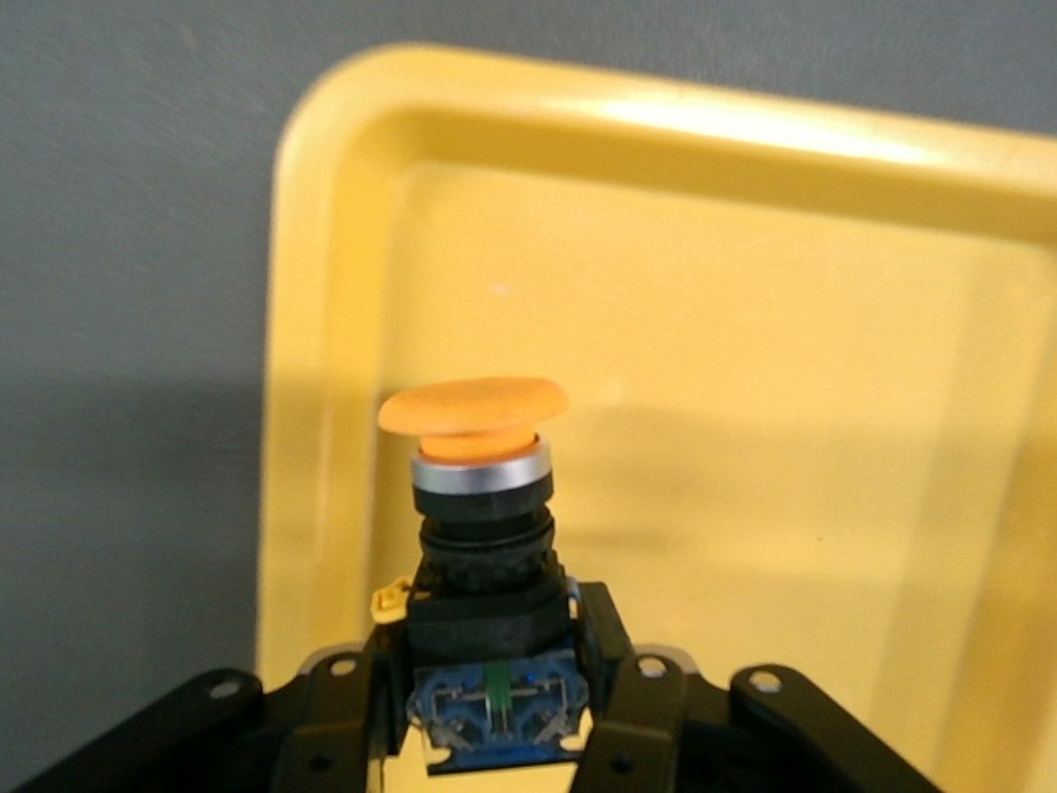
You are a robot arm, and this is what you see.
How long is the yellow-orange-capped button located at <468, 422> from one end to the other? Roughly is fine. Roughly 4 cm at its longest.
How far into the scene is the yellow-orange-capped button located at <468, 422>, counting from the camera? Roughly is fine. The yellow-orange-capped button located at <468, 422> sits about 13 cm away.
